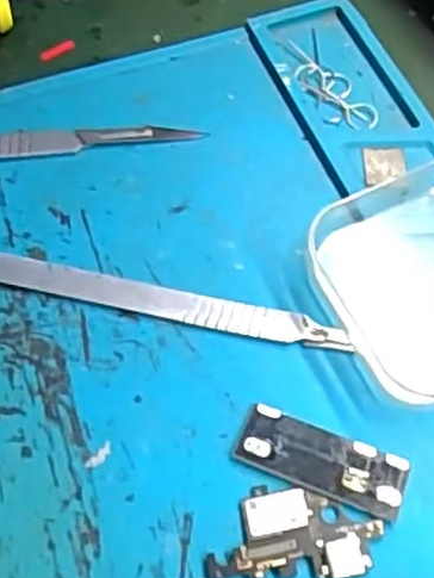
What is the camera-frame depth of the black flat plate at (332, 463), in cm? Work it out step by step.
Opposite edges: (240, 430), (403, 495)
True span across the view ≈ 4.5 cm
Span in pixels = √((403 - 240)² + (495 - 430)²) = 175 px
Focal length ≈ 800 px
Depth = focal length · true span / span in pixels = 800 · 4.5 / 175 = 20.6 cm
